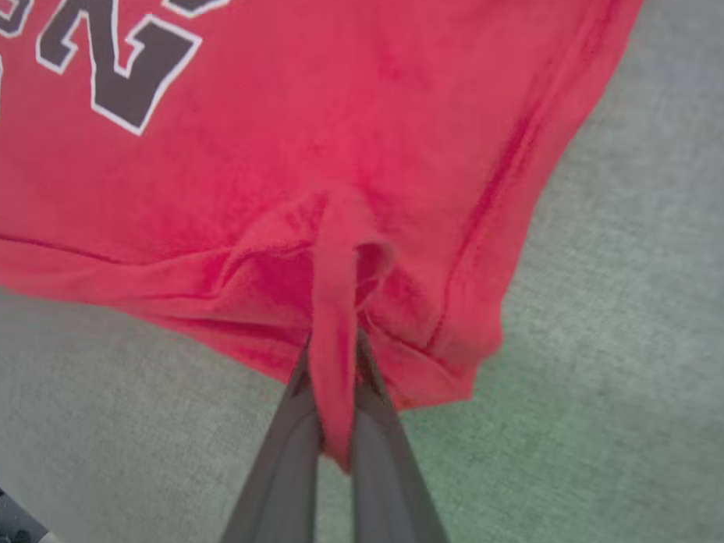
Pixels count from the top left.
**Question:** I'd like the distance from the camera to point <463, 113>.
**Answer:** Approximately 11.5 centimeters

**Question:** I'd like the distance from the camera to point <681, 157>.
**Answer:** Approximately 11.8 centimeters

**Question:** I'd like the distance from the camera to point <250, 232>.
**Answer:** Approximately 12.2 centimeters

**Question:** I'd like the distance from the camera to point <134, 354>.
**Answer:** Approximately 13.8 centimeters

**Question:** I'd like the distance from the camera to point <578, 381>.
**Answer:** Approximately 11.5 centimeters

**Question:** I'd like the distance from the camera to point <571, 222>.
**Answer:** Approximately 11.8 centimeters

